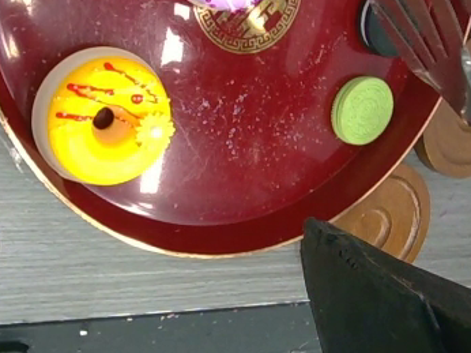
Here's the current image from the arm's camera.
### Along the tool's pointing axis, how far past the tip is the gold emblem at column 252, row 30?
16.7cm ahead.

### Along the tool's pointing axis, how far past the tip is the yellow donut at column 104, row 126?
10.8cm ahead.

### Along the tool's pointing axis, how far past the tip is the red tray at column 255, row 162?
12.8cm ahead.

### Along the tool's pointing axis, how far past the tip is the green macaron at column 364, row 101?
16.3cm ahead.

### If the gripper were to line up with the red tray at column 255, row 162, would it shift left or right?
Right, I think.

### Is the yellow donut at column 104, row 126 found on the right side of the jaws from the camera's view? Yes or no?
no

